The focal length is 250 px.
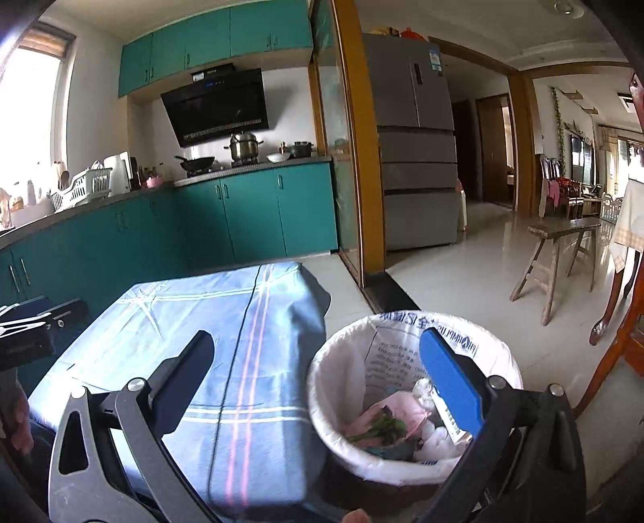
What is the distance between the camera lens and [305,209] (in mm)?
1887

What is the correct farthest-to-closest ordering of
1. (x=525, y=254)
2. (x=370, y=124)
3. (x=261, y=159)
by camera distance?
(x=261, y=159)
(x=525, y=254)
(x=370, y=124)

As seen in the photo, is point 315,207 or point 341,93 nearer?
point 341,93

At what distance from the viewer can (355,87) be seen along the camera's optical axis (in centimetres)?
111.3

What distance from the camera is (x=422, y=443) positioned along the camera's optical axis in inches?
10.28

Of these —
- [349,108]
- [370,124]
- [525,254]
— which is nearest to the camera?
[349,108]

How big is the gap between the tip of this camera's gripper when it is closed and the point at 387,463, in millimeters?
160

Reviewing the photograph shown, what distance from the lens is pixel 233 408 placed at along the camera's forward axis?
0.23 metres

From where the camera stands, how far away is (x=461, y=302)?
1179 mm

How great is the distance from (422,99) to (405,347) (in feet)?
6.25

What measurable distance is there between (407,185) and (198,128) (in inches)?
75.04

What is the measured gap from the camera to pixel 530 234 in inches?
79.95

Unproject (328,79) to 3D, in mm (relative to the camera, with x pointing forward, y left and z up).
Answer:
(1455, -71, 1325)

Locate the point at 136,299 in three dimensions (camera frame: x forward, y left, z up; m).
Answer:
(0.499, 0.463, -0.098)

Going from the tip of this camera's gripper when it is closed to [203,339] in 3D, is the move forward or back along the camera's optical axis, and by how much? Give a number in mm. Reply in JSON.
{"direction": "back", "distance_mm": 32}

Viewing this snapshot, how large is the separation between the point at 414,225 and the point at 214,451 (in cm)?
195.0

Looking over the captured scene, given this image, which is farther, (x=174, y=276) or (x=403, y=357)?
(x=174, y=276)

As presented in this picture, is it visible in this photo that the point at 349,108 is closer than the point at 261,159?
Yes

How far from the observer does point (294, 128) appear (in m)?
2.12

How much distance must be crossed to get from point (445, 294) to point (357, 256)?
0.58 m

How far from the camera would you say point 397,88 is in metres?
1.46

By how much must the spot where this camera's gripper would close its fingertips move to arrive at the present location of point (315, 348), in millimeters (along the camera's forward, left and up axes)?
(208, 6, -87)

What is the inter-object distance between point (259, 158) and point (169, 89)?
1236 mm

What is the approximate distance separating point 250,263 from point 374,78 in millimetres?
1759

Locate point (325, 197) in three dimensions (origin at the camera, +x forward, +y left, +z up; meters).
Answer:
(1.875, -0.050, 0.495)

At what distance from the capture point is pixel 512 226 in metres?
2.33

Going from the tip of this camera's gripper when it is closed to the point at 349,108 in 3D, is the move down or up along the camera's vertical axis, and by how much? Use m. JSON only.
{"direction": "up", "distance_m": 0.844}
